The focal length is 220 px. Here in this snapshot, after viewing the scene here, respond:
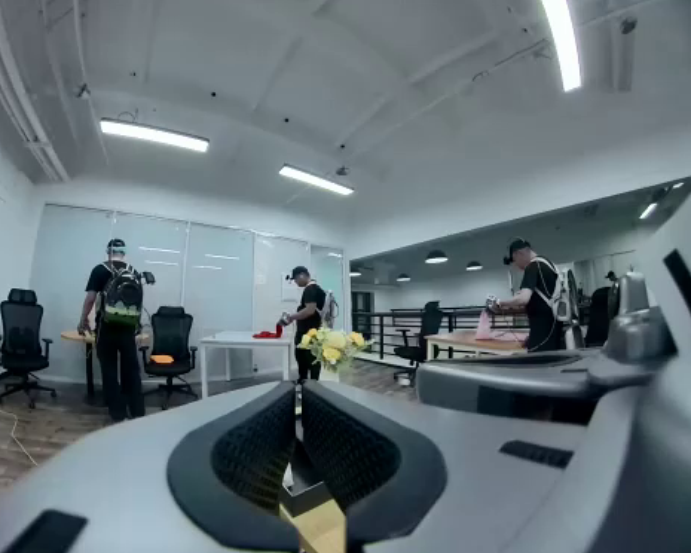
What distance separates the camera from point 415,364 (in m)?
3.254

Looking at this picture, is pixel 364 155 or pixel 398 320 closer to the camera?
pixel 364 155

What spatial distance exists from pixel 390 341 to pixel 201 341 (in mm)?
3313

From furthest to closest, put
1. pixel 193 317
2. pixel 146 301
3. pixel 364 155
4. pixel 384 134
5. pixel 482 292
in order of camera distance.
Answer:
pixel 482 292 > pixel 364 155 > pixel 384 134 > pixel 193 317 > pixel 146 301

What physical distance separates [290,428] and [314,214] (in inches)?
177.51

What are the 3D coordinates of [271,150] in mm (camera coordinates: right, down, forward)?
(-1108, -2011, 3139)

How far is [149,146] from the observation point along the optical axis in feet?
7.017

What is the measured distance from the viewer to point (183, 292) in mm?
2517

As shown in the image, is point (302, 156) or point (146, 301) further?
point (302, 156)

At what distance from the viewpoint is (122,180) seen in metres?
2.001

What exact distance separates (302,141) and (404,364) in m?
3.966

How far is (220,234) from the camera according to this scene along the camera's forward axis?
118.07 inches

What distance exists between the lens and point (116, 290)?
1.153 metres

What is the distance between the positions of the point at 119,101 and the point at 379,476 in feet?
12.422

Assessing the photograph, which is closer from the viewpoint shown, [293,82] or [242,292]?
[293,82]

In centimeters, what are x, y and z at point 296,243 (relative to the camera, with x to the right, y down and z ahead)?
(-88.3, -61.7, 399.8)

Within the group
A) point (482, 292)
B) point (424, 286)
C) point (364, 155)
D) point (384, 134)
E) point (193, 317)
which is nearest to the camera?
point (193, 317)

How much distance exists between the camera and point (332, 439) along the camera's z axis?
0.265 ft

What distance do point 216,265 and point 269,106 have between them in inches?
93.49

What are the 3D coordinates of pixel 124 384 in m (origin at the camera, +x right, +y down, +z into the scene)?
(-1.827, 0.957, 1.227)

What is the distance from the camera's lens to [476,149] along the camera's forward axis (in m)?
3.004

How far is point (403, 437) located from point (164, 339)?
9.424ft

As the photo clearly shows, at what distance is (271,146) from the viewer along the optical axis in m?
3.037
